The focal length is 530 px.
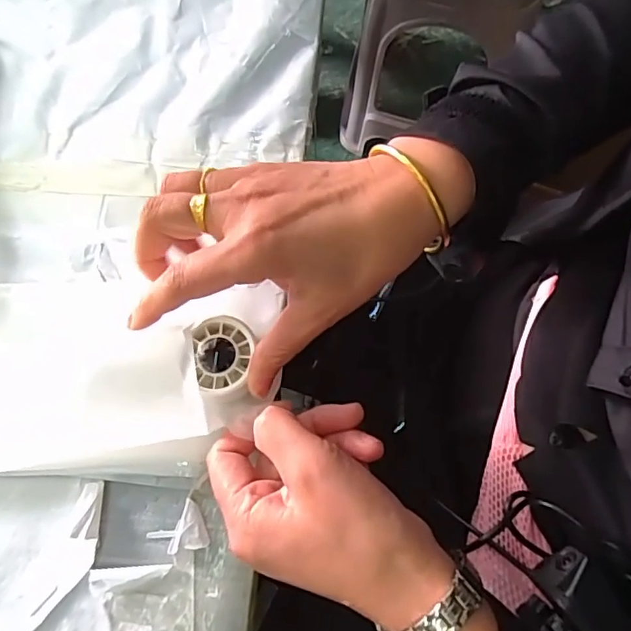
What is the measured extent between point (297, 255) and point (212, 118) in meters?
0.196

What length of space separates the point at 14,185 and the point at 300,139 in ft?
0.688

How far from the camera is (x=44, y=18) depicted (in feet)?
1.336

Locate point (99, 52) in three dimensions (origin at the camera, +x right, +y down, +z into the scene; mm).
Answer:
(-174, -212, 404)

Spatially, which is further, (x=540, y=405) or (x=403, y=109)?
(x=403, y=109)

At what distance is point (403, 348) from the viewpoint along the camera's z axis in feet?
1.262

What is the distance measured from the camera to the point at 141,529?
31.2cm

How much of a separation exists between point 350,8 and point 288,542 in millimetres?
1384

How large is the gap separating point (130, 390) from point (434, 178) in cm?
20.1

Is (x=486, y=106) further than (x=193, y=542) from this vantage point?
No

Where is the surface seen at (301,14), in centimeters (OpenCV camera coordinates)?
(-1.2, -24.7, 40.8)

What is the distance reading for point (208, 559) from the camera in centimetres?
30.7

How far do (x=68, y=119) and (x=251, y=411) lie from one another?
0.266m

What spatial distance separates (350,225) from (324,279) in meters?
0.030

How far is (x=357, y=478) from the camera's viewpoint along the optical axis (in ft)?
0.814

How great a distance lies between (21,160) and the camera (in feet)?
1.234

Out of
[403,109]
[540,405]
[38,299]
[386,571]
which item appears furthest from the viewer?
[403,109]

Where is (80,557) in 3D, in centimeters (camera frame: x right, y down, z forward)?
(-13.1, 13.3, 30.5)

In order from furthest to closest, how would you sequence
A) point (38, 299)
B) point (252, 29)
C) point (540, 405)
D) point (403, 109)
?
point (403, 109)
point (252, 29)
point (38, 299)
point (540, 405)

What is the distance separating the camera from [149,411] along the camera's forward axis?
29.8 centimetres

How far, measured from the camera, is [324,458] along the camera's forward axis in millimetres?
248

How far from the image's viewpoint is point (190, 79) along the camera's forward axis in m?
0.395

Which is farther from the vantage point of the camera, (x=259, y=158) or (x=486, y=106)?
(x=259, y=158)
